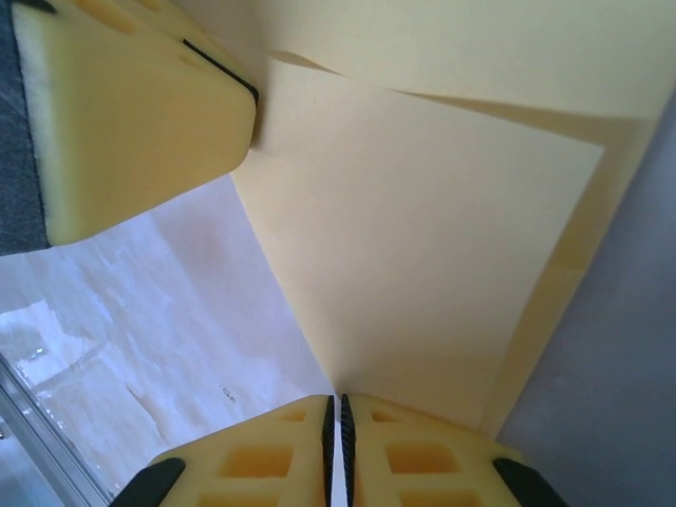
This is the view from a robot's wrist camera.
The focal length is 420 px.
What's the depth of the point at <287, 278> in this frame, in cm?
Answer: It's 9.4cm away.
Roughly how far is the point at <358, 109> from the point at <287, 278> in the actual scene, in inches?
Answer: My estimate is 1.6in.
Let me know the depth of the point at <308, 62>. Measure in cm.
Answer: I'd estimate 7.6cm.
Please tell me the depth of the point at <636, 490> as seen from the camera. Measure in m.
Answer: It's roughly 0.064m from the lens.
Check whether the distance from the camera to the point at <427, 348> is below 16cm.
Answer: yes
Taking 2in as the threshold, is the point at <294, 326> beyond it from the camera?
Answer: yes
